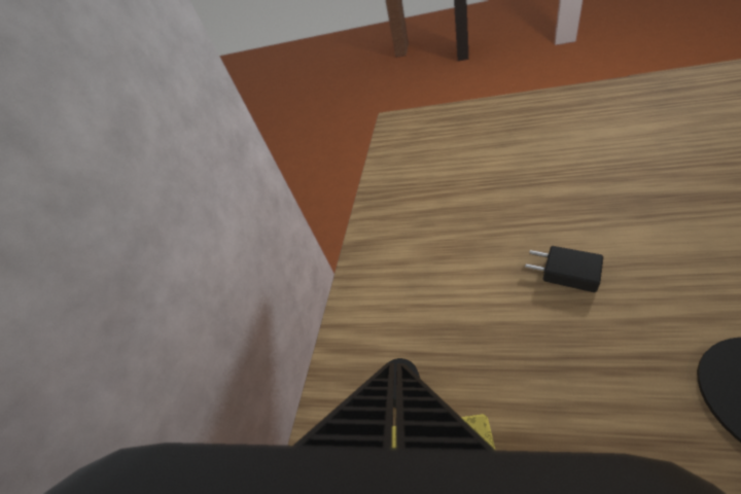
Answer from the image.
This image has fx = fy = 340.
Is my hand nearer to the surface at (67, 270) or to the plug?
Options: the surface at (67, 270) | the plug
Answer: the plug
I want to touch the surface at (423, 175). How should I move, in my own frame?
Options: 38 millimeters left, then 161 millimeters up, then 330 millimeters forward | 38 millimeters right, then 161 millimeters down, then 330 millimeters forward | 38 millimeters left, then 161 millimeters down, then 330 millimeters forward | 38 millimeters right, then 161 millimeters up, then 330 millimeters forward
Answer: 38 millimeters right, then 161 millimeters up, then 330 millimeters forward
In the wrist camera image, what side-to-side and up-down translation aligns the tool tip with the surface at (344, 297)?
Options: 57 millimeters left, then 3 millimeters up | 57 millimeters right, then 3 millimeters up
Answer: 57 millimeters left, then 3 millimeters up
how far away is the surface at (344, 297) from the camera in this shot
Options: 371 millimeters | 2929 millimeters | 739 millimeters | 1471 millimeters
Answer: 371 millimeters
